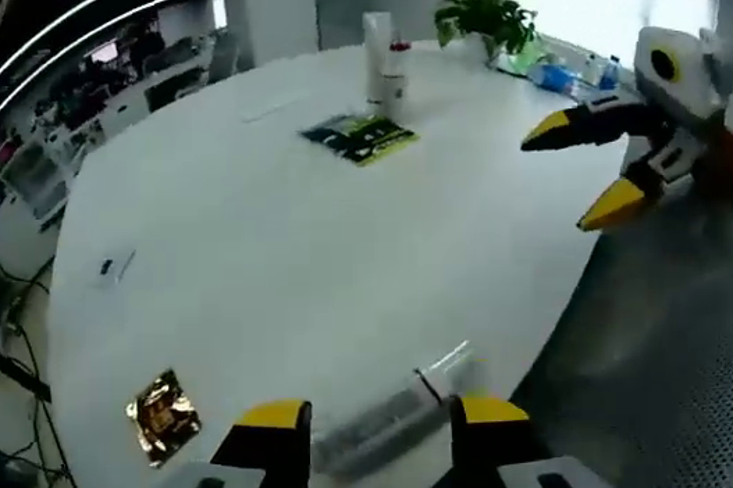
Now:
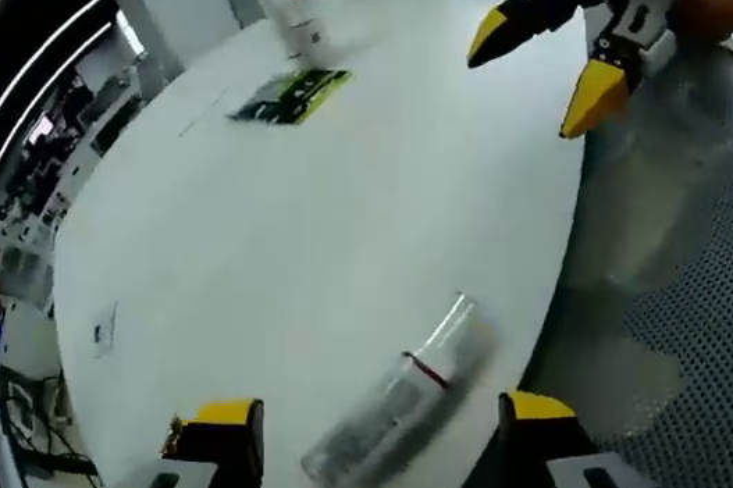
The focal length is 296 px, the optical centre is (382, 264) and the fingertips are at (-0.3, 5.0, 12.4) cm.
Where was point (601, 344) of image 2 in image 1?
[564, 422]
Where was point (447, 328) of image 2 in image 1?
[452, 360]
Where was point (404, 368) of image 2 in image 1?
[412, 381]
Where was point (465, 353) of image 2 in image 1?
[461, 382]
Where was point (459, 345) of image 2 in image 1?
[458, 375]
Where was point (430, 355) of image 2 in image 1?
[434, 375]
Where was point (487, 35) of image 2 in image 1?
[547, 129]
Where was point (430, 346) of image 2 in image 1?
[436, 369]
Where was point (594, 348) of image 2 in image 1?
[557, 423]
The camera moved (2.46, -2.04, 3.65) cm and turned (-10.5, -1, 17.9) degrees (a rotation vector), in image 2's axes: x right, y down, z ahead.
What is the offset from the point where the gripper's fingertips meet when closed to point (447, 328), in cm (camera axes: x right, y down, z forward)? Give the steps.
Same point in image 1: (452, 360)
Lens distortion: small
Without the rotation = (452, 360) rotated by (10.5, 1, -17.9) degrees = (472, 278)
Disparity in y = 278 − 328 = -50 px
Pixels from centre = 278 − 264 = 14 px
Depth = (focal length × move down − pixels from centre × move ahead) ÷ disparity = (296 × (-2.04) − 14 × 3.65) ÷ (-50) = (-603.84 − 51.1) ÷ (-50) = -654.94 ÷ (-50) = 13.1 cm
Right of the camera ≈ 3.0 cm
Down from the camera ≈ 3.0 cm
From the fingertips = (right, down, depth) − fingertips = (3.0, 3.0, 13.1) − (-0.3, 5.0, 12.4) = (3.3, -2.0, 0.7) cm
Between the fingers? no
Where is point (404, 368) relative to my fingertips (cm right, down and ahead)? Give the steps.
Same point in image 1: (412, 381)
Lens distortion: small
Without the rotation = (412, 381) rotated by (10.5, 1, -17.9) degrees = (440, 308)
Disparity in y = 308 − 368 = -60 px
Pixels from centre = 308 − 264 = 44 px
Depth = (focal length × move down − pixels from centre × move ahead) ÷ disparity = (296 × (-2.04) − 44 × 3.65) ÷ (-60) = (-603.84 − 160.6) ÷ (-60) = -764.44 ÷ (-60) = 12.7 cm
Right of the camera ≈ 1.0 cm
Down from the camera ≈ 4.7 cm
From the fingertips = (right, down, depth) − fingertips = (1.0, 4.7, 12.7) − (-0.3, 5.0, 12.4) = (1.3, -0.3, 0.3) cm
Between the fingers? yes
